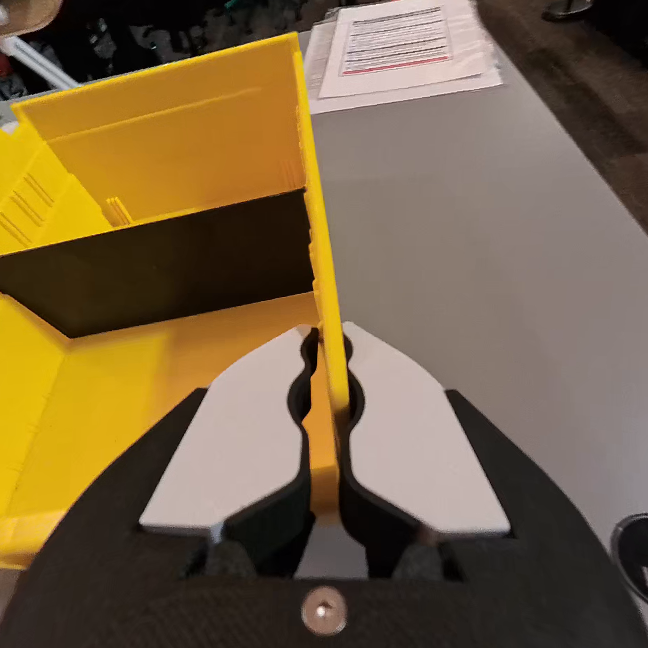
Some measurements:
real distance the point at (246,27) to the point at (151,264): 365.0 centimetres
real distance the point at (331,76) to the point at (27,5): 29.1 centimetres
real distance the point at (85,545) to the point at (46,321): 23.9 centimetres
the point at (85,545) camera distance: 5.9 centimetres
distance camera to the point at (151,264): 22.4 centimetres
